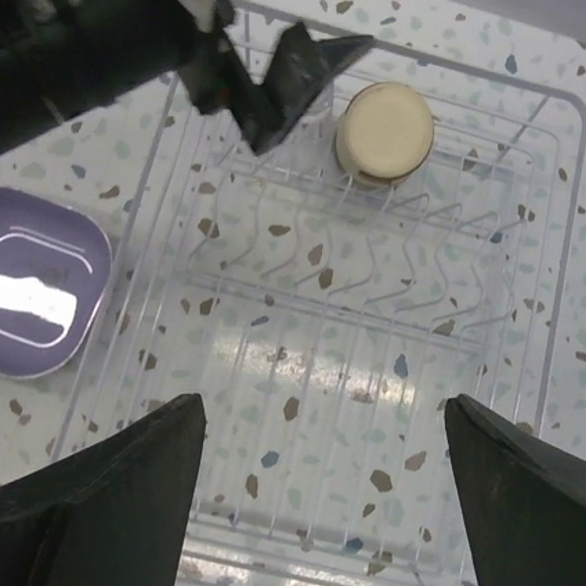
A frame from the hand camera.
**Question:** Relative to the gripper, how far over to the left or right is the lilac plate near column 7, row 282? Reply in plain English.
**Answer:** The arm's lateral step to align the jaws with the lilac plate near column 7, row 282 is 0.271 m left.

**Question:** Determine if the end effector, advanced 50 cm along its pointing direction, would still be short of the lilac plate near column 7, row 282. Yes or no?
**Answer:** no

